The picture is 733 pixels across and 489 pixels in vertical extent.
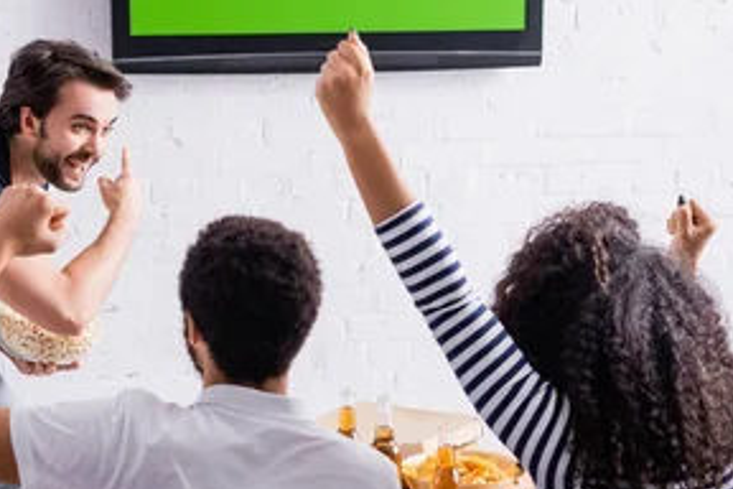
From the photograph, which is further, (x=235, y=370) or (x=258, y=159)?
(x=258, y=159)

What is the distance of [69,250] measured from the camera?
14.0ft

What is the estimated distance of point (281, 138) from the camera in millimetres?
4313

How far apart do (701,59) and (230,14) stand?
4.05 feet

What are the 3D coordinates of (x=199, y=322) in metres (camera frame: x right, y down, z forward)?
(-0.19, 0.09, 2.00)

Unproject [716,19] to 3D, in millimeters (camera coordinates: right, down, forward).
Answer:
(903, -582, 4472)

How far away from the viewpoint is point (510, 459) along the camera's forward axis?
9.78 feet

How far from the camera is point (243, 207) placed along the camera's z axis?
4335 millimetres

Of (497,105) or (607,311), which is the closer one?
(607,311)

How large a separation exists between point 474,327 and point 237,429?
29 cm

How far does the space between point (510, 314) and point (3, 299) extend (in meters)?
1.03

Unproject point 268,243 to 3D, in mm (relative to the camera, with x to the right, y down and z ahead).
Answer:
(-113, -2, 1998)

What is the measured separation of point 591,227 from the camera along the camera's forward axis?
6.78 ft

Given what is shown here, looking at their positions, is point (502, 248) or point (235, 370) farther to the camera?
point (502, 248)

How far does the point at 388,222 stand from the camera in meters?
1.99

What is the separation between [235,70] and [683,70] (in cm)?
117

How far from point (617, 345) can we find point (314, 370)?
2.53m

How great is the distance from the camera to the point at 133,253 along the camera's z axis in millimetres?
4294

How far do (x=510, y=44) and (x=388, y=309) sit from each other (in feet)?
2.43

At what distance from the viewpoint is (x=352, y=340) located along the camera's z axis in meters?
4.45

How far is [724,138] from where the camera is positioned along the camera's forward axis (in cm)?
453
